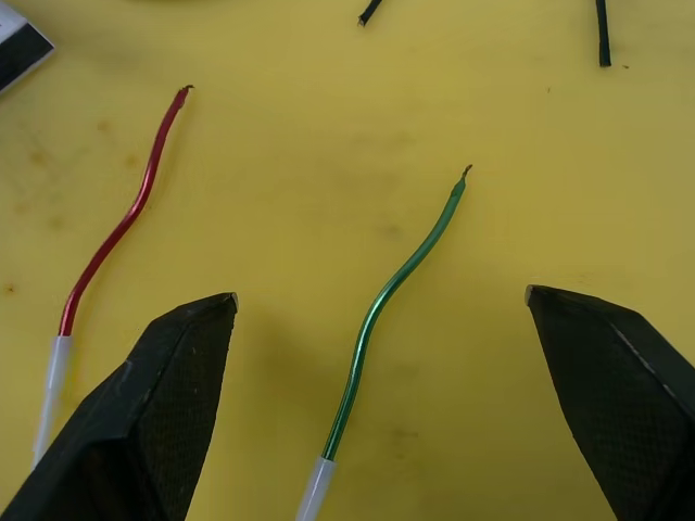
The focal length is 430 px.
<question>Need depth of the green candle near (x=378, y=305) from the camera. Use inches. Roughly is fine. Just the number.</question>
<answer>5</answer>
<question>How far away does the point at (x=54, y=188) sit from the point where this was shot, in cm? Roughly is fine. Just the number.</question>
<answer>14</answer>
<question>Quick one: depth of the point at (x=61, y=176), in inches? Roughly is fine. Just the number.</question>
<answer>6</answer>
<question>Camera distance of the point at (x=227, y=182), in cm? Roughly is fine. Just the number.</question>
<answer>14</answer>
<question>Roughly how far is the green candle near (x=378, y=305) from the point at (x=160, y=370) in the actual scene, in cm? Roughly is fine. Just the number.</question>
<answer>7</answer>
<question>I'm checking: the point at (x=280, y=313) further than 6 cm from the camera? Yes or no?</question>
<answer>yes</answer>
